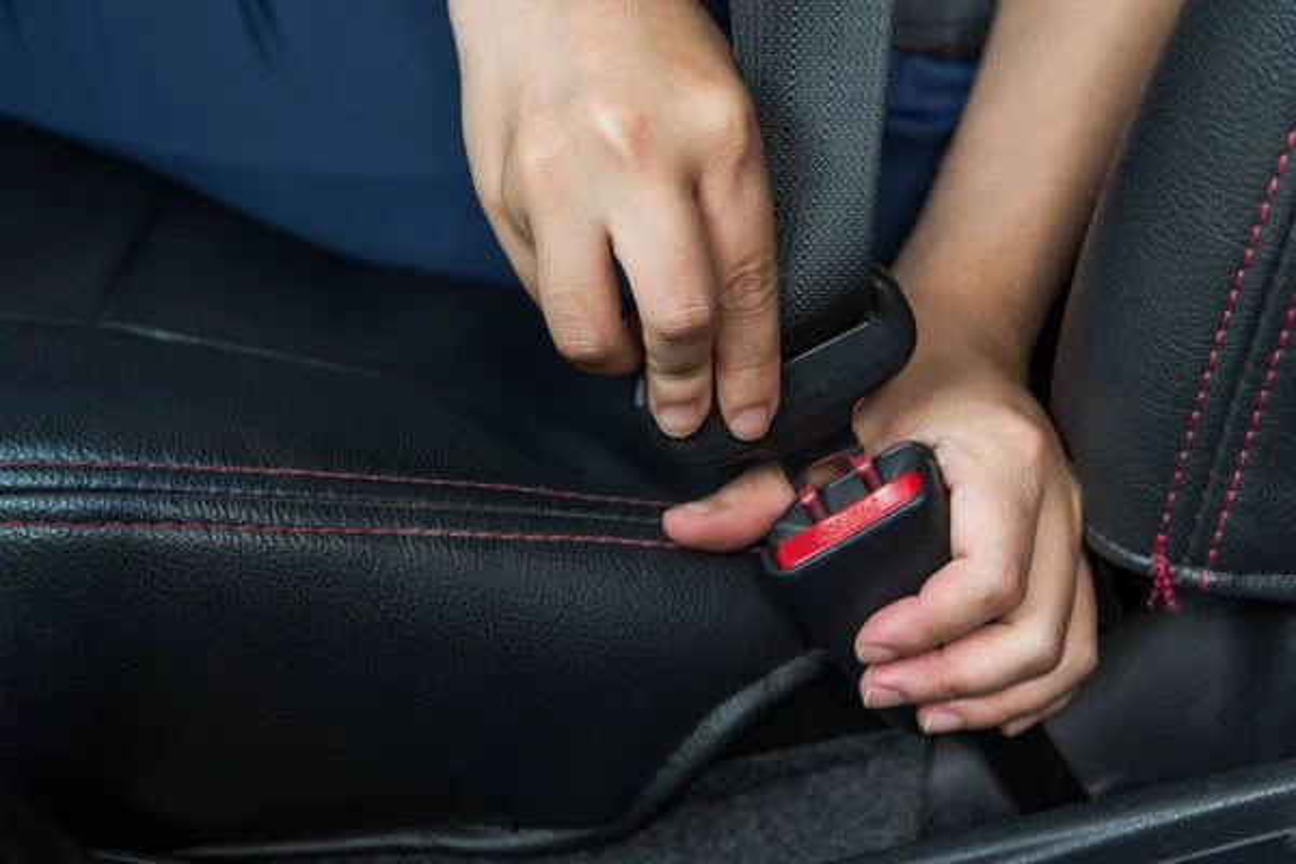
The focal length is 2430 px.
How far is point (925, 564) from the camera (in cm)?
59.5
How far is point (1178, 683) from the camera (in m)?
0.605
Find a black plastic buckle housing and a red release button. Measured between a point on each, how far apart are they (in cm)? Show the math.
Black plastic buckle housing: at (862, 549), depth ≈ 58.9 cm
Red release button: at (849, 521), depth ≈ 59.0 cm
Gap in the image plane ≈ 0.7 cm
Depth gap = 59.0 − 58.9 = 0.1 cm
Distance = √(gap in the image plane² + depth gap²) = √(0.7² + 0.1²) = 0.7 cm
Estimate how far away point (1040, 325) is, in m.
0.652
